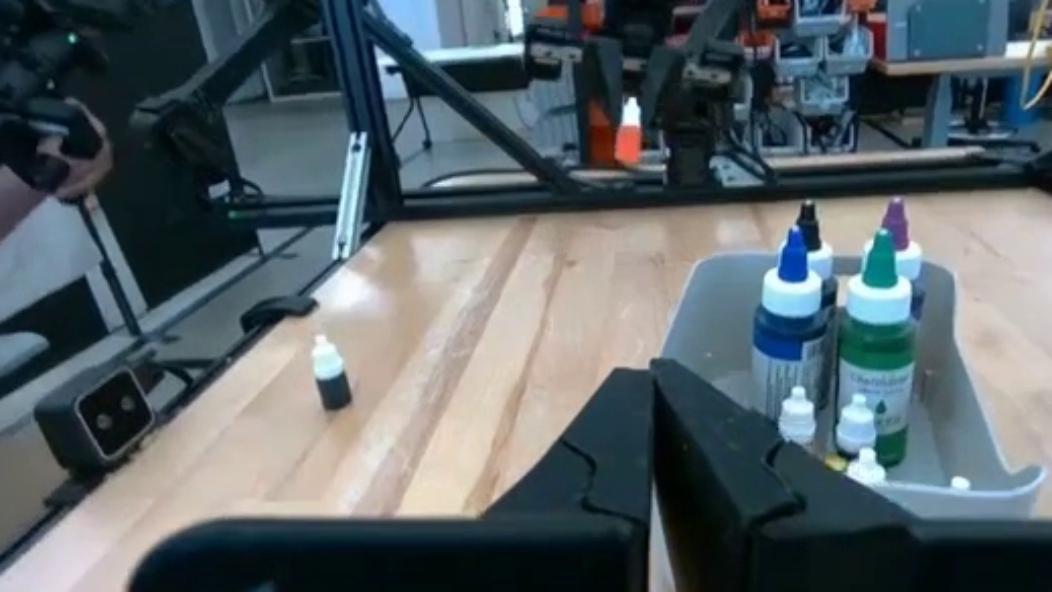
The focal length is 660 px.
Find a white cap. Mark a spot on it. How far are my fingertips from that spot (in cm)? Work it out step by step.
Where the fingertips would meet: pixel (649, 382), depth: about 10.9 cm
White cap: pixel (854, 432), depth: about 30.4 cm
Ahead = object depth - fingertip depth = 30.4 - 10.9 = 19.5 cm
Right of the fingertips: about 11.4 cm
Down from the fingertips: about 5.7 cm
Total distance = sqrt(ahead^2 + right^2 + down^2) = sqrt(19.5^2 + 11.4^2 + 5.7^2) = 23.3 cm
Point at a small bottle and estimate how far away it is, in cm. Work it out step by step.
Pixel: (327, 359)
Edges: (319, 334), (339, 409)
Span in pixels = sqrt((339 - 319)^2 + (409 - 334)^2) = 78 px
Actual span: about 5.0 cm
Distance = focal length * actual span / span in pixels = 660 * 5.0 / 78 = 42.3 cm
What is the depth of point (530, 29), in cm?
53.8
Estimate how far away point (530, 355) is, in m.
0.464
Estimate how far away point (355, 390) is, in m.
0.441
